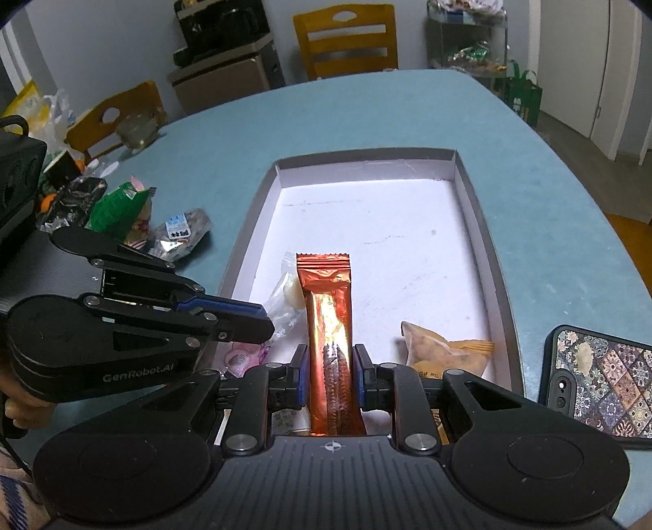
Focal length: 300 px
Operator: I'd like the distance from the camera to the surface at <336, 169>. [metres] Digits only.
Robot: 0.301
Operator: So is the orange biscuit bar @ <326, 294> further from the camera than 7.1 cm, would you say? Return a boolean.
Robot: true
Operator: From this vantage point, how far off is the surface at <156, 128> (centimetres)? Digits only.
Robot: 54.2
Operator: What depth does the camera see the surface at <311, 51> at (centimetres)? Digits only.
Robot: 104.2
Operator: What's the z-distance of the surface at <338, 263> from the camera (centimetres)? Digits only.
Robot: 16.2
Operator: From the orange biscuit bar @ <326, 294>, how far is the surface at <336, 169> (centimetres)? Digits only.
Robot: 19.2
